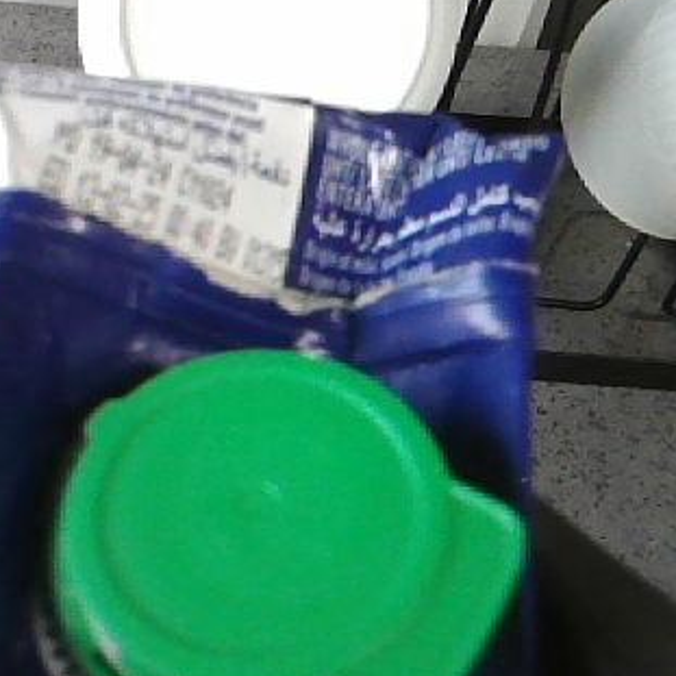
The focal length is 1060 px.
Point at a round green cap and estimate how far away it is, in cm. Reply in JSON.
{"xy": [272, 553], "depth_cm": 8.0}
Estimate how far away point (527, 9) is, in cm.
49.7
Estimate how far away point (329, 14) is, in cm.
23.2
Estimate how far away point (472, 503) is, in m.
0.08
